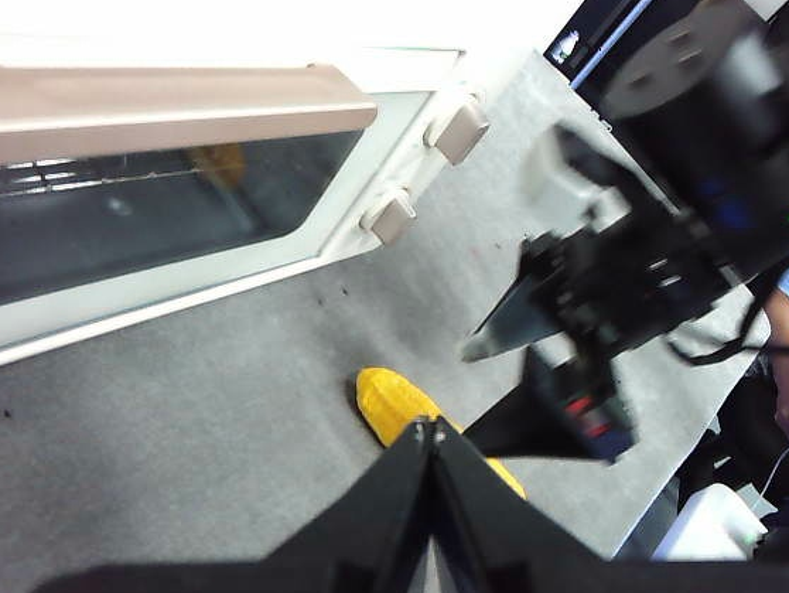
To reach the beige handle at <30, 115>, the hand has to go left.
The approach-axis offset between the TCP and the beige handle at <30, 115> is 4.8 cm.
